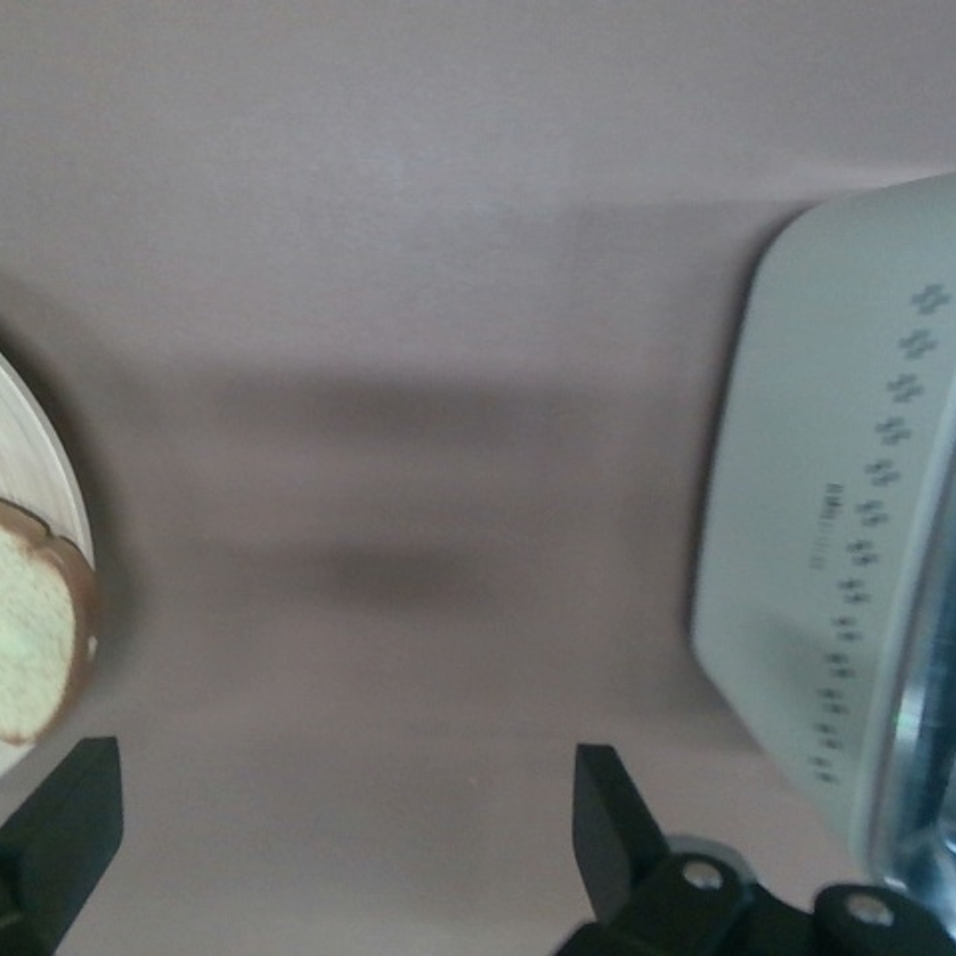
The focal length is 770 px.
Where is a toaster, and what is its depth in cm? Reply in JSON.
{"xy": [867, 592], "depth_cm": 23.8}
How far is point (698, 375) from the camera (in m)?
0.374
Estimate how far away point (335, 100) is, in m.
0.346
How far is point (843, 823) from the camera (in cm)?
25.0
